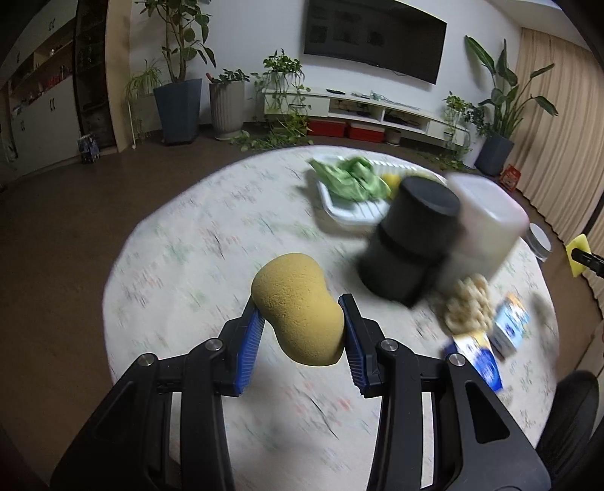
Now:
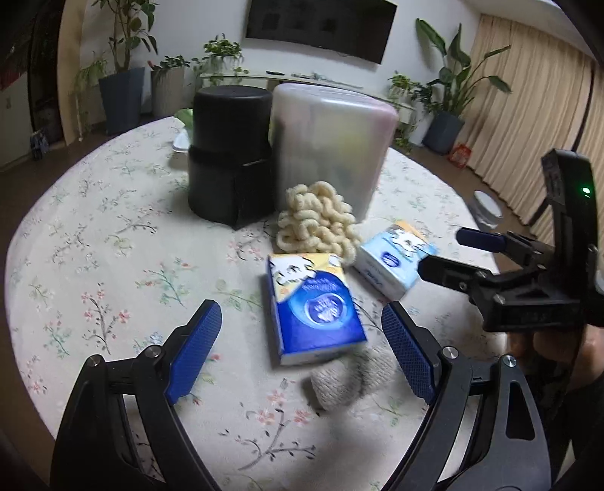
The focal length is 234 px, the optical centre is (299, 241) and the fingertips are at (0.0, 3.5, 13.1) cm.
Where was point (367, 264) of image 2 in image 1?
[496, 334]
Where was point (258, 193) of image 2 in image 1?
[431, 280]
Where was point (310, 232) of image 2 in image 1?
[474, 317]
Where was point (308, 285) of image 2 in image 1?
[479, 359]
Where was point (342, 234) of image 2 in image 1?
[486, 315]
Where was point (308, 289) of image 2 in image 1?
[480, 362]
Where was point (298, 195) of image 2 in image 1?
[469, 289]
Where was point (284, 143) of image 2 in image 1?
[458, 245]
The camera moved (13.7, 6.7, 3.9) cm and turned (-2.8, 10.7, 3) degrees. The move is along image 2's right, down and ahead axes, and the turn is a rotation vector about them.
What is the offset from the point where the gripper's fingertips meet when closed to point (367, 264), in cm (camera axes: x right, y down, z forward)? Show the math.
Same point in image 1: (496, 334)
Lens distortion: too large to triangulate
Estimated depth ≈ 18.4 cm
Right of the camera ≈ 5.5 cm
Down from the camera ≈ 1.8 cm
Offset = (right, down, depth) − fingertips = (5.5, 1.8, 18.4) − (0.0, 3.5, 13.1) = (5.5, -1.7, 5.3) cm
Between the fingers? no
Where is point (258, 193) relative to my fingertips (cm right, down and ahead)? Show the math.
Same point in image 1: (431, 280)
Lens distortion: too large to triangulate
Estimated depth ≈ 20.3 cm
Right of the camera = (x − centre x) × depth ÷ focal length = (258 − 299) × 20.3 ÷ 234 = -3.6 cm
Down from the camera = (y − centre y) × depth ÷ focal length = (193 − 241) × 20.3 ÷ 234 = -4.2 cm
Offset = (right, down, depth) − fingertips = (-3.6, -4.2, 20.3) − (0.0, 3.5, 13.1) = (-3.6, -7.7, 7.2) cm
Between the fingers? no
